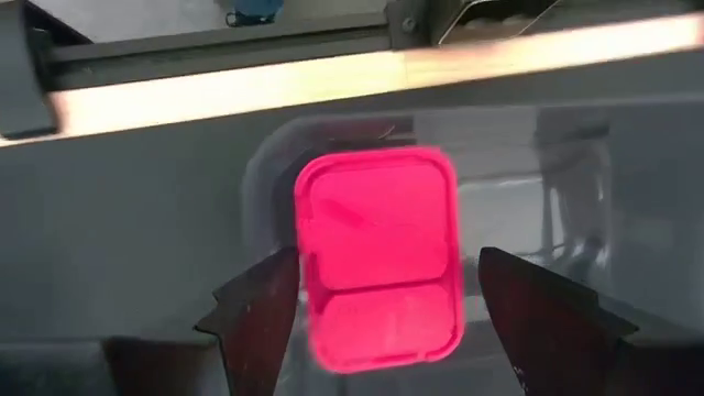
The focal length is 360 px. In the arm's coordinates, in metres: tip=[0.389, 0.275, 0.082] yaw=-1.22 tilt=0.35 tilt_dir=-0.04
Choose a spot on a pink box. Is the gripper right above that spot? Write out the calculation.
Pink box: pixel (378, 253)
Where the gripper would land: (386, 259)
Offset right in the picture ≈ -0.002 m
Offset up in the picture ≈ 0.002 m
Picture right, in the arm's axes = (cos(yaw), sin(yaw)) = (cos(-1.22), sin(-1.22)) = (0.344, -0.939)
Picture up, in the arm's axes = (-sin(yaw), cos(yaw)) = (0.939, 0.344)
Move = offset right × picture right + offset up × picture up = -0.002 × (0.344, -0.939) + 0.002 × (0.939, 0.344) = (0.001, 0.003) m
Goal = tip + move = (0.389, 0.275) + (0.001, 0.003) = (0.390, 0.278) m
Distance to move = √(0.001² + 0.003²) = 0.003 m
Lined up (within 0.02 m)? 0.003 < 0.02, so yes
